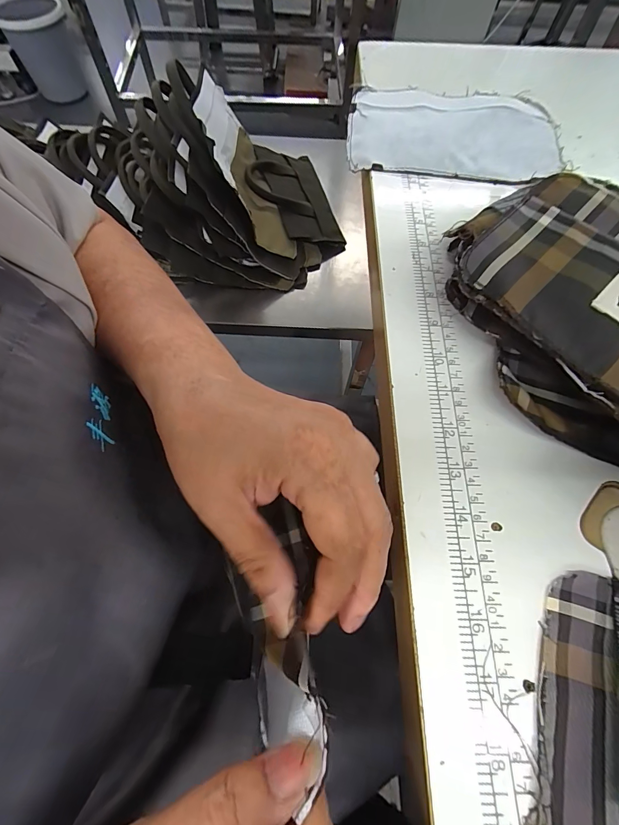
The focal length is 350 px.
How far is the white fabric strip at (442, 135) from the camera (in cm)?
33.2
